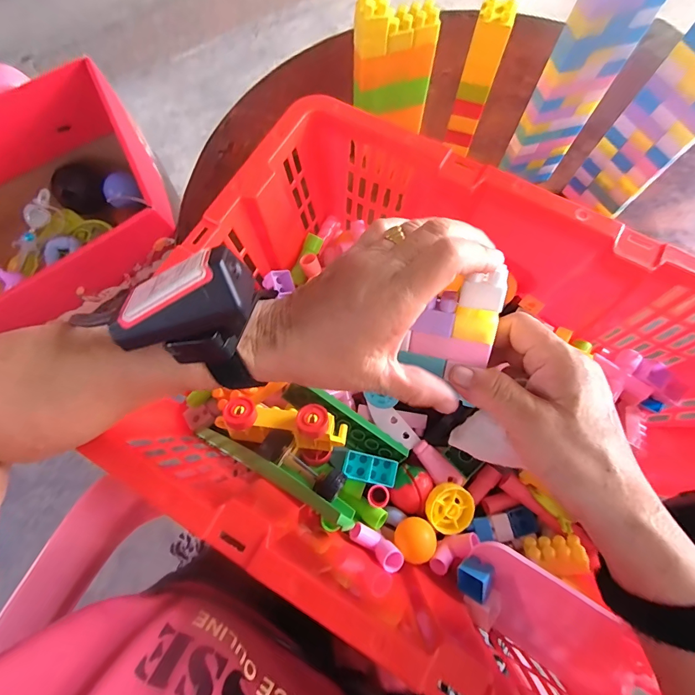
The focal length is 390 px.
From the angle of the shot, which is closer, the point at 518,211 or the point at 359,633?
the point at 359,633

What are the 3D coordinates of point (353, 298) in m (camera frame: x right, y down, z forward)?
(0.003, -0.026, 0.204)

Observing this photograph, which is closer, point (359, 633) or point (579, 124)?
point (359, 633)

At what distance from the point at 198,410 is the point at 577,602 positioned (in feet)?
1.20

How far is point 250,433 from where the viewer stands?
0.36m

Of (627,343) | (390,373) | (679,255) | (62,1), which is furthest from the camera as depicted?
(62,1)

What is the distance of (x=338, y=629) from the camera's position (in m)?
0.23

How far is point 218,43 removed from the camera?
127.6cm

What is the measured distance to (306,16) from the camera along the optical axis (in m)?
1.31

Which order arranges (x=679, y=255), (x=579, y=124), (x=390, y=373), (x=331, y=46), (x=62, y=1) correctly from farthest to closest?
(x=62, y=1)
(x=331, y=46)
(x=579, y=124)
(x=679, y=255)
(x=390, y=373)

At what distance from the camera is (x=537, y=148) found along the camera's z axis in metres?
0.45

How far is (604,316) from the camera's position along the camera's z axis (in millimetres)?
368

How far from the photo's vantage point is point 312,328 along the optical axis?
0.21 m

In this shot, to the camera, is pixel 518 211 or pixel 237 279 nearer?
pixel 237 279

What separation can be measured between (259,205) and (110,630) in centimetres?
31.3

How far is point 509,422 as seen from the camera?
0.688 ft

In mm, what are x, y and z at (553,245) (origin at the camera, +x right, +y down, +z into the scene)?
(182, -91, 343)

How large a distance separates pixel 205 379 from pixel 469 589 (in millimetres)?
270

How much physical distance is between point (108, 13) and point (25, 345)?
5.550 feet

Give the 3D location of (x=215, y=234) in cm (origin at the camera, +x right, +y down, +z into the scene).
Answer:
(-10.9, -9.3, 31.8)

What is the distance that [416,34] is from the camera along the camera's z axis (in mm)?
409

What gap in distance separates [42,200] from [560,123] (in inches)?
27.48

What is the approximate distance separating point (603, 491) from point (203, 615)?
0.26 meters
